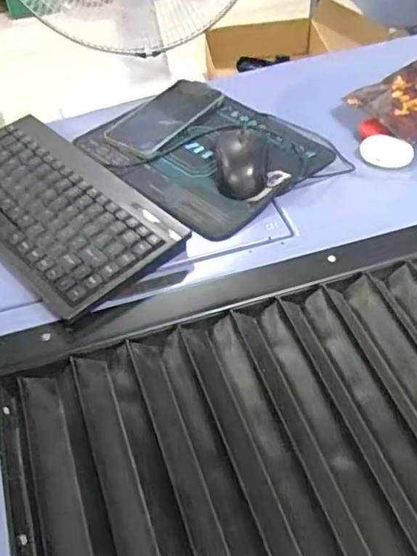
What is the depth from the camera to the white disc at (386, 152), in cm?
65.1
